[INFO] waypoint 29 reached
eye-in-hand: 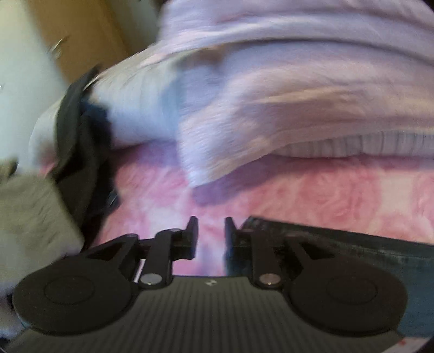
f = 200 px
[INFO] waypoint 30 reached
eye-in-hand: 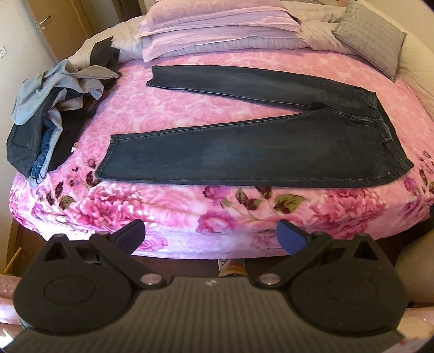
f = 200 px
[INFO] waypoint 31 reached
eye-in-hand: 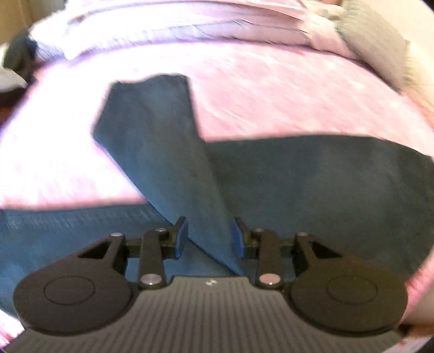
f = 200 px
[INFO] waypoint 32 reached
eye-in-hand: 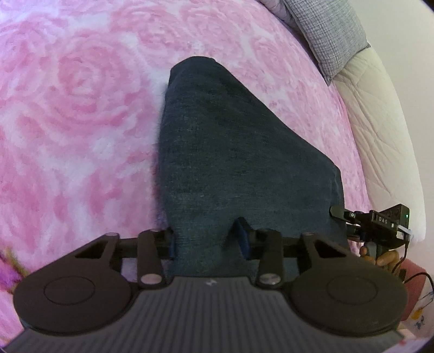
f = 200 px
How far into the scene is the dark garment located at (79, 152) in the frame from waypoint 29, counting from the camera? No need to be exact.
around 28 cm
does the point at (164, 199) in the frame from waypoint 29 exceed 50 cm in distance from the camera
no
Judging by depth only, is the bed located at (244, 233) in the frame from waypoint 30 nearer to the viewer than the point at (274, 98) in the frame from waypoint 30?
yes
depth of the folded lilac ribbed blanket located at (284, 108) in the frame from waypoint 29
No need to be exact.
around 17 cm
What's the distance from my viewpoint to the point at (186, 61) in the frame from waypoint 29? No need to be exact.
around 20 cm
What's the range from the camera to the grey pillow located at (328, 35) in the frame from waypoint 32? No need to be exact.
around 49 cm
